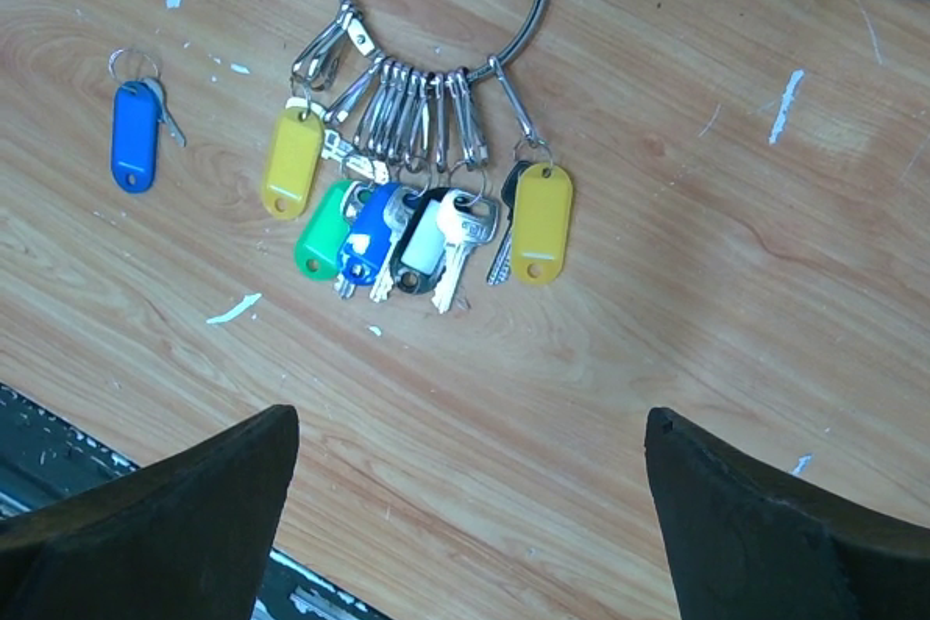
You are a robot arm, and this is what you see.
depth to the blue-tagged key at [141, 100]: 26.6 cm
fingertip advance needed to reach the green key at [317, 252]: 12.2 cm
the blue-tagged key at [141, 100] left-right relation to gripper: left
